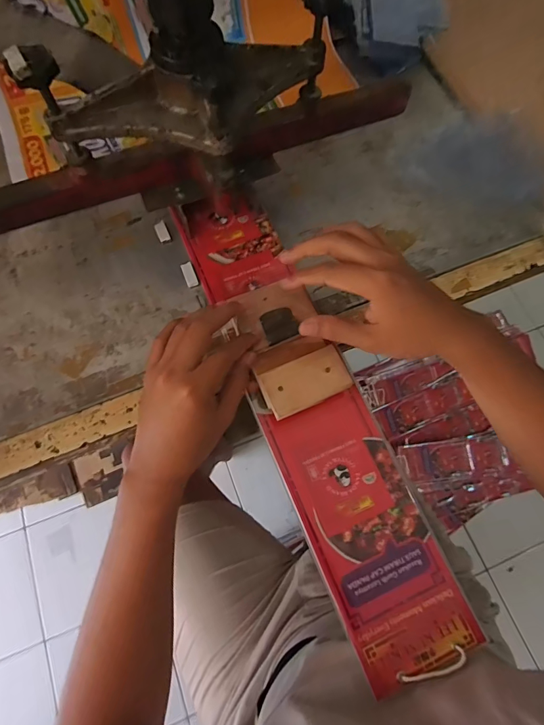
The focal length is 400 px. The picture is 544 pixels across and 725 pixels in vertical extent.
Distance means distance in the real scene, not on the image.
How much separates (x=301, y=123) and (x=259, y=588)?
1.931ft

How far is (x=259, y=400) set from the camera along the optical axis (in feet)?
1.319

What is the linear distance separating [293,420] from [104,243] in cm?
30.0

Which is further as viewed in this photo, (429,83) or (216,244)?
(429,83)

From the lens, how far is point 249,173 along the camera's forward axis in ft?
1.486

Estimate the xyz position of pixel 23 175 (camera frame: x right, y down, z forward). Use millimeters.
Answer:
(-306, -231, 495)

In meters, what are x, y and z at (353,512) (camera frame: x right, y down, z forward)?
(0.076, 0.140, 0.376)

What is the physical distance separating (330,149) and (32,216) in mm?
368

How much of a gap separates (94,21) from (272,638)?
0.806 m

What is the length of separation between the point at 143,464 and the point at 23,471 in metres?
0.132

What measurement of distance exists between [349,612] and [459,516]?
1056 mm

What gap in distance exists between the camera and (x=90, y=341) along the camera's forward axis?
0.423 m

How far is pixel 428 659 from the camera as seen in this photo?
1.106 feet

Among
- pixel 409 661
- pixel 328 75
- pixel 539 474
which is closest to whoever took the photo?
pixel 409 661

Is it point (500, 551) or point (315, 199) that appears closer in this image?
point (315, 199)

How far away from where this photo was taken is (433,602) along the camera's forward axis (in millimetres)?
353

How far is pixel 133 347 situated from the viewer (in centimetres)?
42.2

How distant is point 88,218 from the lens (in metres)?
0.478

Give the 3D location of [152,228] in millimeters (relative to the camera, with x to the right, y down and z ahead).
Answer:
(-141, -157, 471)

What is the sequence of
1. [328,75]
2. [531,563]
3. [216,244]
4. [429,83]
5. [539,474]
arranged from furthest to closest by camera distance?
[531,563], [328,75], [429,83], [216,244], [539,474]

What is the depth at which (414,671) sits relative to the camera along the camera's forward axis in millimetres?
333

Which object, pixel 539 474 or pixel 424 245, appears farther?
pixel 424 245

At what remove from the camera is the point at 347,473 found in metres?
0.386
